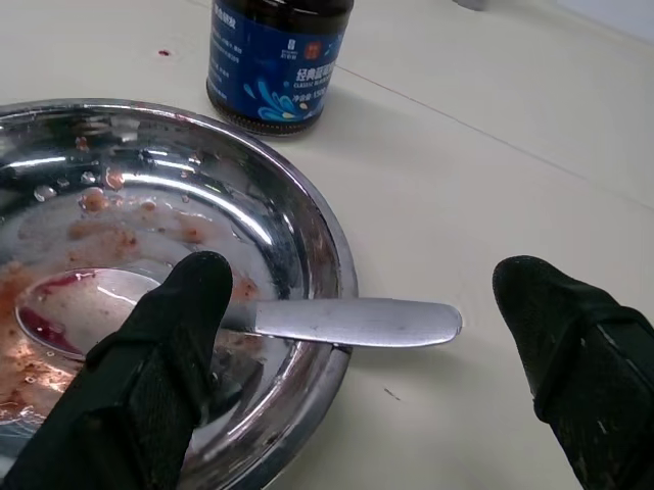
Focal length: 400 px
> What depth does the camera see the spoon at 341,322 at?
around 0.119 meters
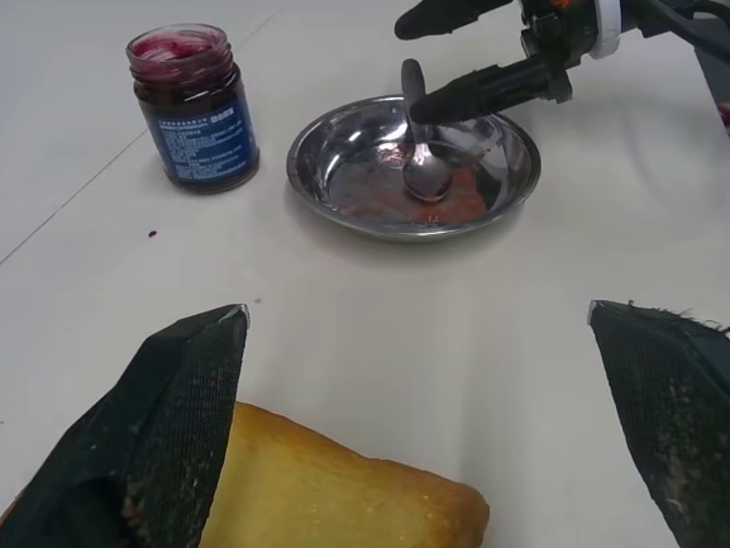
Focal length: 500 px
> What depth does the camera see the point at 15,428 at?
around 0.197 meters
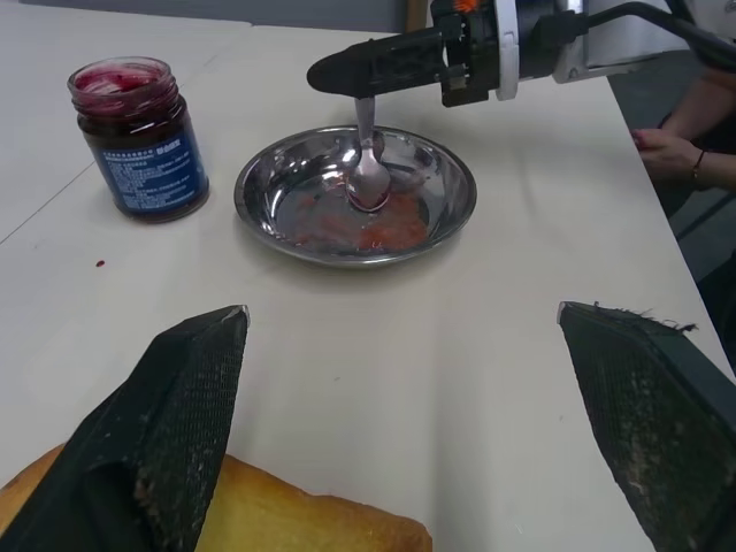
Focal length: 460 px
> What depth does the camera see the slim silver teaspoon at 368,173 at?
around 0.284 meters
